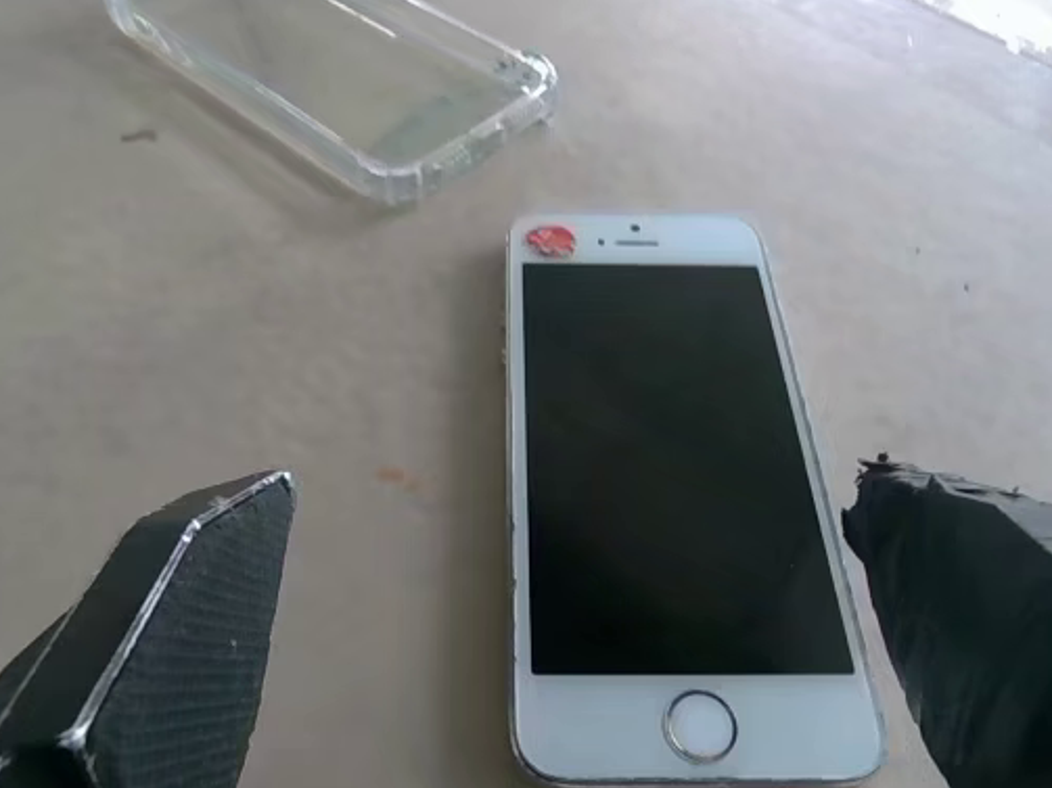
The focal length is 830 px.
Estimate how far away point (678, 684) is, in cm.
12.5
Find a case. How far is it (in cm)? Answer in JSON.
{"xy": [390, 95], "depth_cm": 21.8}
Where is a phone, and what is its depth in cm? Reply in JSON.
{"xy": [687, 640], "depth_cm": 12.9}
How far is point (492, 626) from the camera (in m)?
0.136
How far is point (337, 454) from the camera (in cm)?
15.4
